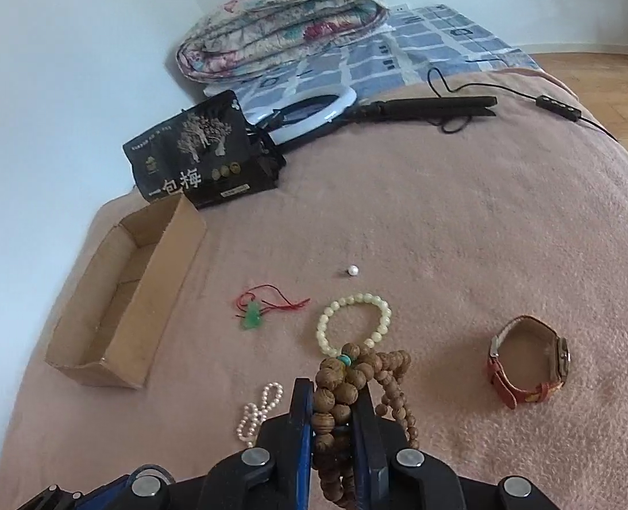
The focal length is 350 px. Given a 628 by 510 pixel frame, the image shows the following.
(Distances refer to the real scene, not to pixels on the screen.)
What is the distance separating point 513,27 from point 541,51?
187mm

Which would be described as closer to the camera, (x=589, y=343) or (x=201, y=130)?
(x=589, y=343)

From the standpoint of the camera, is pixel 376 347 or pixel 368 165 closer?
pixel 376 347

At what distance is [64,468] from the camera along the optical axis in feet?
0.961

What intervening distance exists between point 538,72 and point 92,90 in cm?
102.9

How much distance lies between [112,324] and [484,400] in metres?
0.451

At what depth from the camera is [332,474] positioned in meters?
0.103

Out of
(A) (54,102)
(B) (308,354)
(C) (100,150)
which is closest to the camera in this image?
(B) (308,354)

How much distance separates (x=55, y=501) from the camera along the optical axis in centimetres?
14.9

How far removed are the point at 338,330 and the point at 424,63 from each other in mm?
649

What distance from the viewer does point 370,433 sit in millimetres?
85

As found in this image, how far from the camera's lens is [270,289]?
0.348 meters

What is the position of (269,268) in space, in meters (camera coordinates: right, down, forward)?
(-0.047, 0.014, 0.369)

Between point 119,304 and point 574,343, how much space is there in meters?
0.529

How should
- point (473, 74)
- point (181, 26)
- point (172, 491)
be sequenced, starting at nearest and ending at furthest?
point (172, 491) < point (473, 74) < point (181, 26)

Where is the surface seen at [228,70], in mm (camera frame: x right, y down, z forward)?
(-293, -643, 1083)

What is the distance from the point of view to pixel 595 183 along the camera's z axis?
27.1 centimetres

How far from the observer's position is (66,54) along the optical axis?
0.658 metres

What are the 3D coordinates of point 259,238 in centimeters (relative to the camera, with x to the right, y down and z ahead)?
(-6.3, -2.0, 41.4)

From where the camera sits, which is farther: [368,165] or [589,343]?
[368,165]

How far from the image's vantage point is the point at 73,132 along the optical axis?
2.281 ft

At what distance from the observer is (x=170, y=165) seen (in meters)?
0.502

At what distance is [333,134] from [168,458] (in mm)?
485
